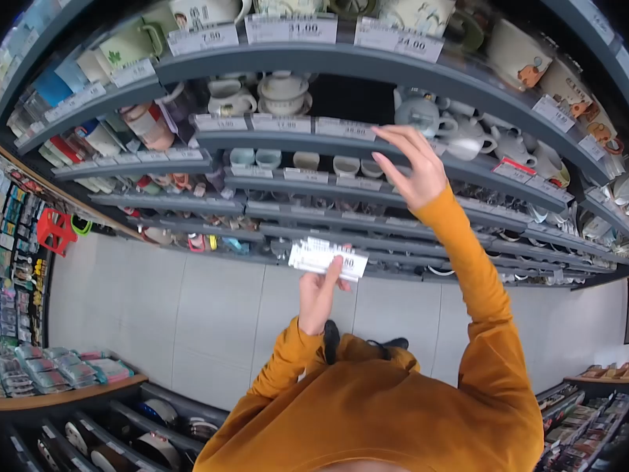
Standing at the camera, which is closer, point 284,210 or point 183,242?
point 284,210

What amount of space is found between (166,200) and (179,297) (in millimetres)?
1039

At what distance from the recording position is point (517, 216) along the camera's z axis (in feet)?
1.652

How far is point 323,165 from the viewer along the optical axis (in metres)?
0.534

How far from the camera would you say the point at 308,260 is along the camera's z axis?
351mm

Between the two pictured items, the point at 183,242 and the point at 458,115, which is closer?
the point at 458,115

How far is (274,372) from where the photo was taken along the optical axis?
0.361 m

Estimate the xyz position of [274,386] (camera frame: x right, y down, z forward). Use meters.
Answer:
(-0.069, 0.262, 0.357)

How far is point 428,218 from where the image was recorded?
0.984 ft

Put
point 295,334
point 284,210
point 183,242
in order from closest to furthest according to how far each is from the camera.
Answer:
1. point 295,334
2. point 284,210
3. point 183,242

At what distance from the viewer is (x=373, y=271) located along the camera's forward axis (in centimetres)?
137.7

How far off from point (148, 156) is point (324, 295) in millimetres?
535

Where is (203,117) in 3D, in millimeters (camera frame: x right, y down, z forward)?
(-195, -209, 355)

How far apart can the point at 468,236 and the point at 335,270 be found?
0.202 metres

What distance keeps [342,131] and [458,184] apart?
0.355 meters

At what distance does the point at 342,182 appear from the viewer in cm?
53.3

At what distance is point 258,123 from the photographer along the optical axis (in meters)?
0.367

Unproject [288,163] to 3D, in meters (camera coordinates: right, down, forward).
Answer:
(-0.061, -0.172, 0.551)

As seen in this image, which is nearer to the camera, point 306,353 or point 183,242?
point 306,353

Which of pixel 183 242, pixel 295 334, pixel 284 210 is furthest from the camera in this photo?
pixel 183 242

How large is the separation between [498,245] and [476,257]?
65.9cm

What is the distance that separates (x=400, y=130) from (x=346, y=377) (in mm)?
389

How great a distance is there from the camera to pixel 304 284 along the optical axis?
351mm
